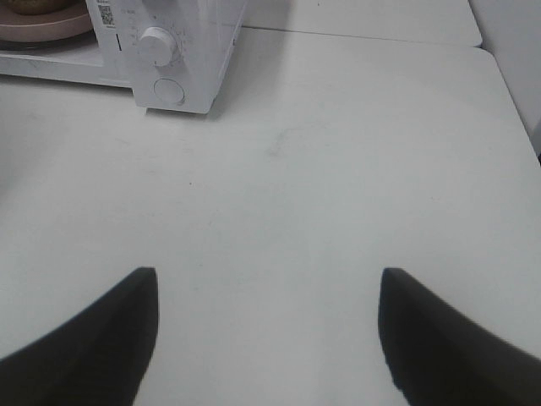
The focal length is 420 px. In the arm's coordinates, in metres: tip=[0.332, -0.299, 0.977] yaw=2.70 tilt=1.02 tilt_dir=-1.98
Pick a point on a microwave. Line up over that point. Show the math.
Microwave: at (166, 50)
Spot straight below the gripper: below the image
Error right in the image ≈ -0.111 m
Error up in the image ≈ 0.335 m
Image right, in the arm's axes = (cos(yaw), sin(yaw)) = (cos(2.70), sin(2.70)) = (-0.904, 0.427)
Image up, in the arm's axes = (-sin(yaw), cos(yaw)) = (-0.427, -0.904)
Move = error right × image right + error up × image up = -0.111 × (-0.904, 0.427) + 0.335 × (-0.427, -0.904) = (-0.043, -0.350) m
New position = tip + move = (0.332, -0.299) + (-0.043, -0.350) = (0.289, -0.649) m
Length of the move = √((-0.043)² + (-0.350)²) = 0.353 m
Lined up before moving (within 0.02 m)? 0.353 ≥ 0.02, so no
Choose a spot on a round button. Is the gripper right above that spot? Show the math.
Round button: at (167, 90)
Spot straight below the gripper: below the image
Error right in the image ≈ -0.125 m
Error up in the image ≈ 0.349 m
Image right, in the arm's axes = (cos(yaw), sin(yaw)) = (cos(2.70), sin(2.70)) = (-0.904, 0.427)
Image up, in the arm's axes = (-sin(yaw), cos(yaw)) = (-0.427, -0.904)
Move = error right × image right + error up × image up = -0.125 × (-0.904, 0.427) + 0.349 × (-0.427, -0.904) = (-0.036, -0.369) m
New position = tip + move = (0.332, -0.299) + (-0.036, -0.369) = (0.296, -0.668) m
Length of the move = √((-0.036)² + (-0.369)²) = 0.371 m
Lined up (within 0.02 m)? 0.371 ≥ 0.02, so no
